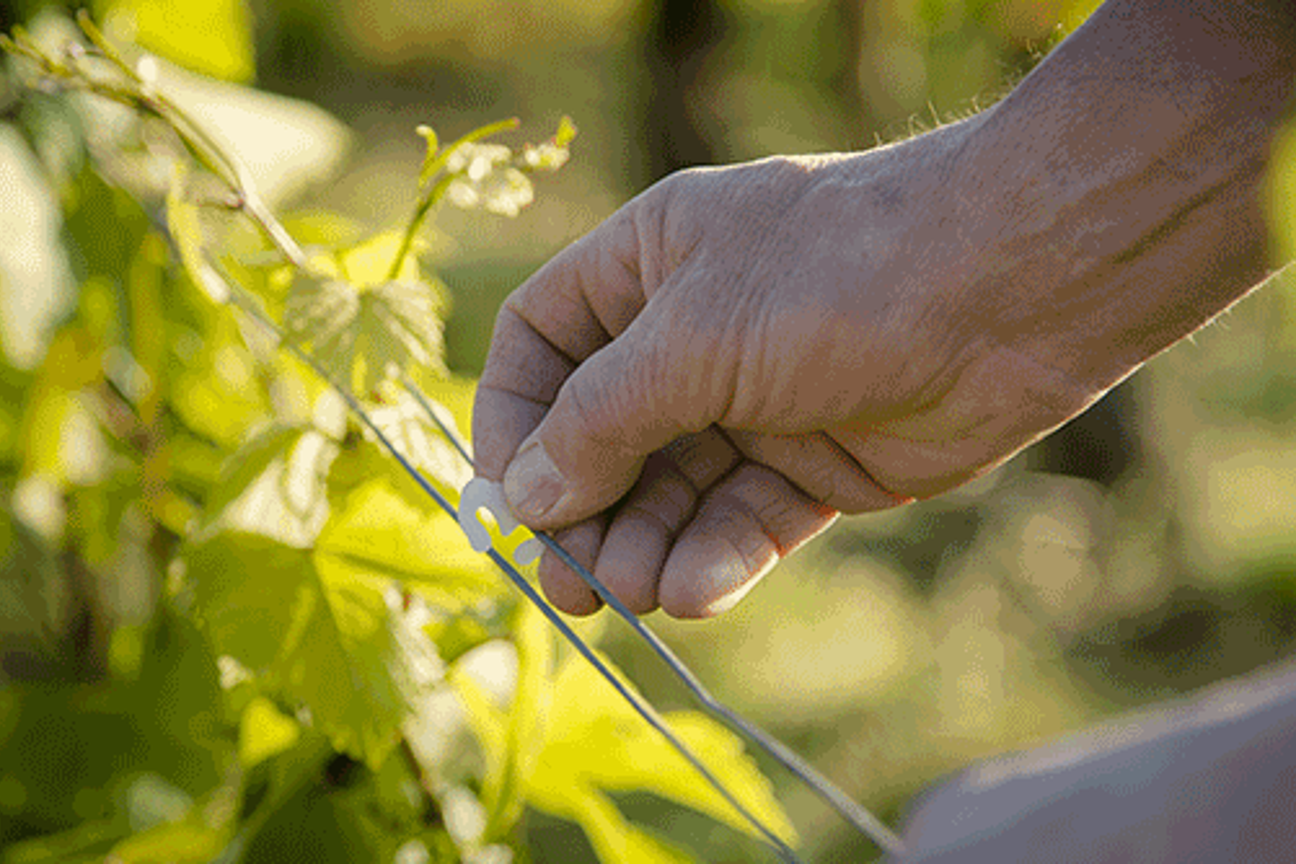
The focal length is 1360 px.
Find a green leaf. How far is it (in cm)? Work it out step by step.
Pixel: (314, 637)
Endpoints: (197, 544), (410, 712)
Size in the image = √((410 − 197)² + (712 − 544)²) = 271 px
Real size ≈ 7.5 cm
Depth = focal length × real size / size in the image = 1360 × 7.5 / 271 = 37.6 cm
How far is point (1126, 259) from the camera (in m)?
0.376
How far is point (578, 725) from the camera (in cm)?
44.6
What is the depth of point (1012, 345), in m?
0.399
